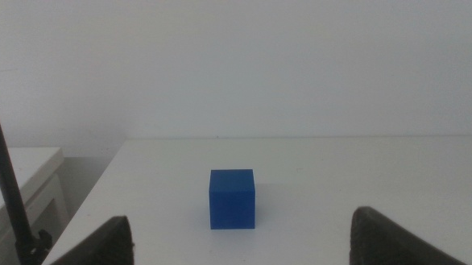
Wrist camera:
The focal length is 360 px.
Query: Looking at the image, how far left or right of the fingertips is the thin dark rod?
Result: left: 11 in
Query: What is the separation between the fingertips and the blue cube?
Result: 12 in
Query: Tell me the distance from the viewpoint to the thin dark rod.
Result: 18 in
